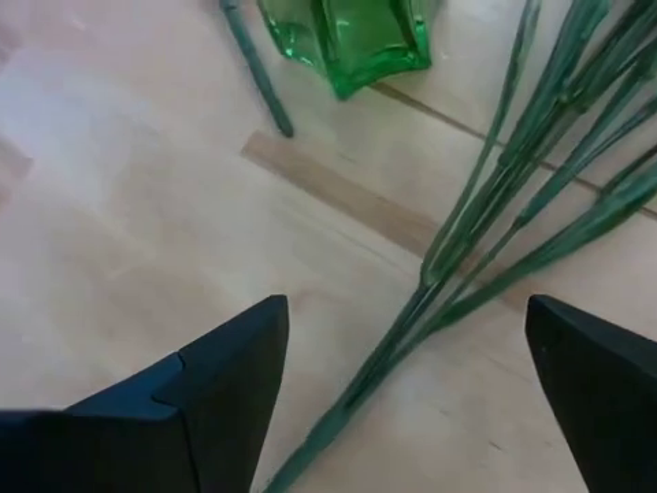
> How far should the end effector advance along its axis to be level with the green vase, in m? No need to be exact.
0.07 m
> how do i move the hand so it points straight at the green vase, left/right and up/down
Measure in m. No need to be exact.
left by 0.02 m, then up by 0.07 m
